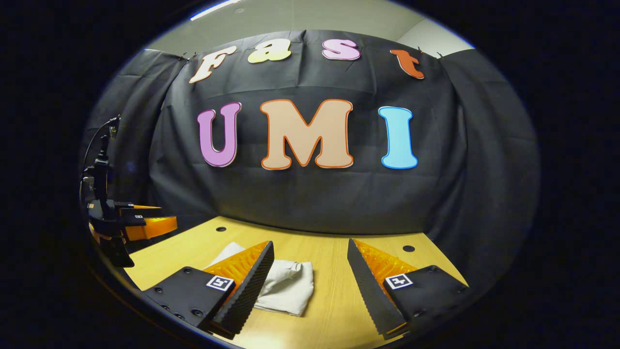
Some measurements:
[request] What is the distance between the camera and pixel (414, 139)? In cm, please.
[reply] 41.8
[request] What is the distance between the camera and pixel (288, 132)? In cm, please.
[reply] 45.1
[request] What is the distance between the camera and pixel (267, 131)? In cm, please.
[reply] 46.7
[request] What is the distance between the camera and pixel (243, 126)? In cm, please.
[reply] 47.1
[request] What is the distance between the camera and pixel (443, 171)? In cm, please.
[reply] 43.0
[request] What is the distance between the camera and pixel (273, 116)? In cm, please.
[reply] 44.4
